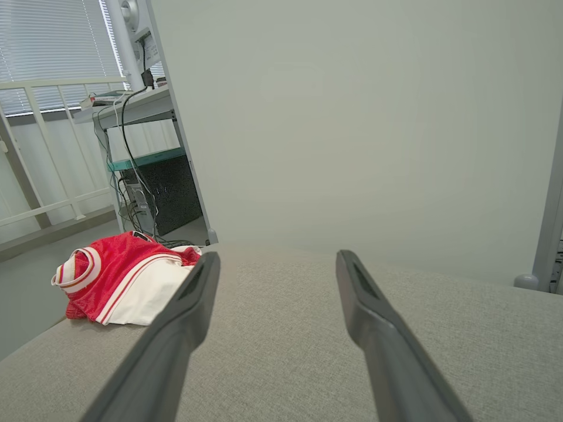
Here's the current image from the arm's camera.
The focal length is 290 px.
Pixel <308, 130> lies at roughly 0.735 m from the camera.
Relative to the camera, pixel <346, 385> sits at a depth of 0.237 m.
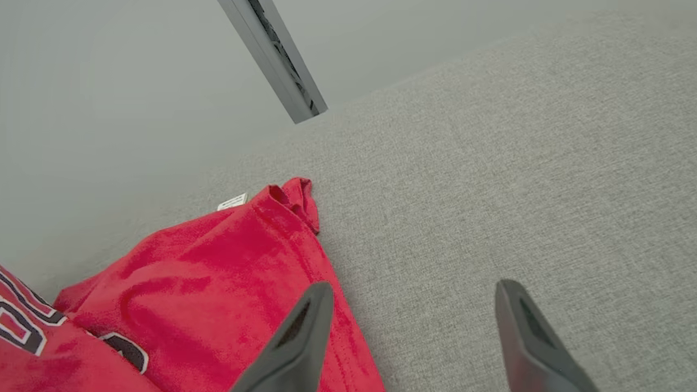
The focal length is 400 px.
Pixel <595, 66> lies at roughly 0.293 m from the camera.
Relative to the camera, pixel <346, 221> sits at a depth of 0.264 m.
